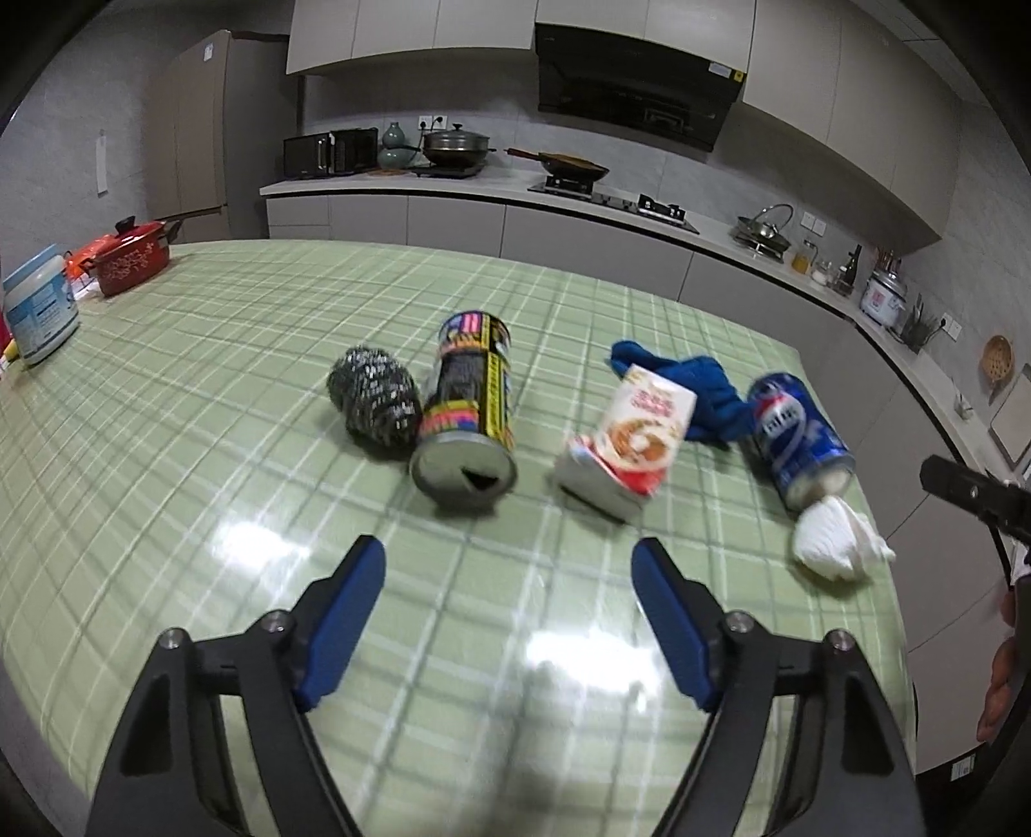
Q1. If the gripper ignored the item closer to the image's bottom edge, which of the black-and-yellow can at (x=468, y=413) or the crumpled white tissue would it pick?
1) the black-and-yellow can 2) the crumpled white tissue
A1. 1

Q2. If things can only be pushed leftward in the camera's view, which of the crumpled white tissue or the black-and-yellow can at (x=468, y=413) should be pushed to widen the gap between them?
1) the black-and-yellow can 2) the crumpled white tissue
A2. 1

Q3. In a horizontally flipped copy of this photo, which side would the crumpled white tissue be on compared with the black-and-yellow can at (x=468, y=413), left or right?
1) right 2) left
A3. 2

